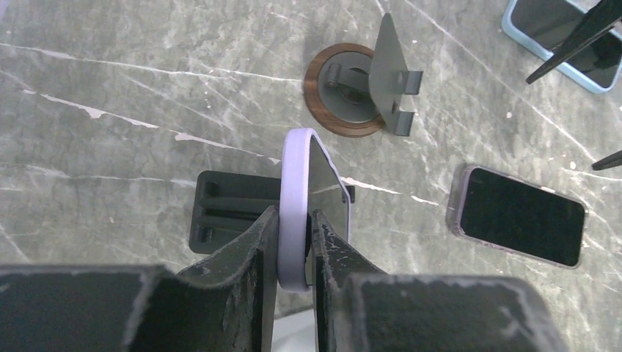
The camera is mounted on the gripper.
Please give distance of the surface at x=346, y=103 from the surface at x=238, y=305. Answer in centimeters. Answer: Straight line: 25.6 centimetres.
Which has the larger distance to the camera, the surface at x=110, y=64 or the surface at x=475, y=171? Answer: The farther one is the surface at x=475, y=171.
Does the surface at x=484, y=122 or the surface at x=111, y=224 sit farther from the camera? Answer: That would be the surface at x=484, y=122.
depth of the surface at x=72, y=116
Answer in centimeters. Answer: The camera is 26.2 centimetres from the surface at x=72, y=116.
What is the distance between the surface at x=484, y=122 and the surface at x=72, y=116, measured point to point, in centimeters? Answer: Approximately 39.2 centimetres.
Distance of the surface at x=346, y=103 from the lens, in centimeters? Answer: That's 29.8 centimetres.
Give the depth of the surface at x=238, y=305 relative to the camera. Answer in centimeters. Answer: 6.7 centimetres or so.
